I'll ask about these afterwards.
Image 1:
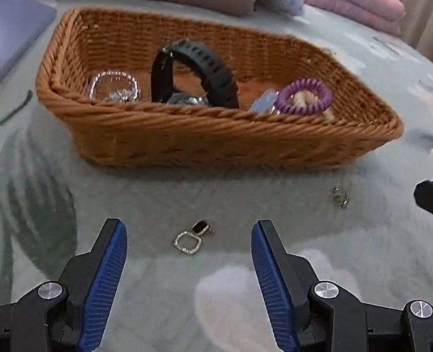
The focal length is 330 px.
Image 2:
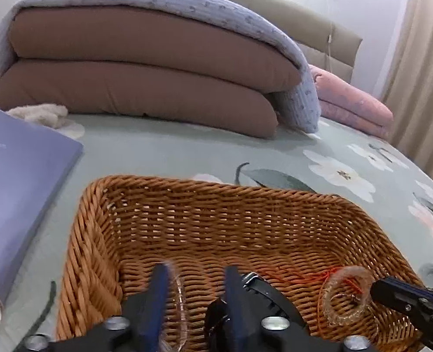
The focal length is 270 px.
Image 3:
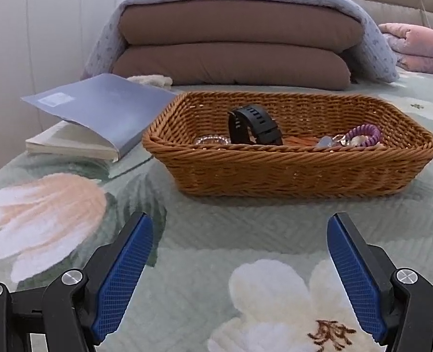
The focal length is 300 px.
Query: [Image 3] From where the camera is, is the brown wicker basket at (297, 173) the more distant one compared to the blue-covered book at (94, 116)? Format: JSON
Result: {"answer": false}
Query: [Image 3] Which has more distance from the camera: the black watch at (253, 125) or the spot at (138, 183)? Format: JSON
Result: {"answer": "spot at (138, 183)"}
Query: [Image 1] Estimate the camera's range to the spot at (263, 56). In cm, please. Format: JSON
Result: {"answer_cm": 35.1}
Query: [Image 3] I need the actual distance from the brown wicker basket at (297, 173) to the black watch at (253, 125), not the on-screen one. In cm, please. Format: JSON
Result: {"answer_cm": 5.7}
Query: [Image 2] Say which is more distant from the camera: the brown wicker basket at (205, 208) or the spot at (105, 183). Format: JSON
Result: {"answer": "brown wicker basket at (205, 208)"}
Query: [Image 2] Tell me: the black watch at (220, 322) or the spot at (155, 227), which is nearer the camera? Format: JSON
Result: {"answer": "black watch at (220, 322)"}
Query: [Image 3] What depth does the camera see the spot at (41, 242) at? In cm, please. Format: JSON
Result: {"answer_cm": 22.6}
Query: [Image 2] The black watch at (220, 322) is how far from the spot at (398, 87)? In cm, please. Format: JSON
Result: {"answer_cm": 239.9}
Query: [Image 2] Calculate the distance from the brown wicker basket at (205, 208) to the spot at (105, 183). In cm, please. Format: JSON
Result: {"answer_cm": 8.6}
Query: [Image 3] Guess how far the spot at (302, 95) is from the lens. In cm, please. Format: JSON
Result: {"answer_cm": 37.9}
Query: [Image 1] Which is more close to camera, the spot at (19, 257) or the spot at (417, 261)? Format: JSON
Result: {"answer": "spot at (19, 257)"}
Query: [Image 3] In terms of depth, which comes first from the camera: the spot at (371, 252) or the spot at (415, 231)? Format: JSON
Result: {"answer": "spot at (371, 252)"}
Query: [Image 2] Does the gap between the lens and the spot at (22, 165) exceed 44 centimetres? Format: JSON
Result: {"answer": false}
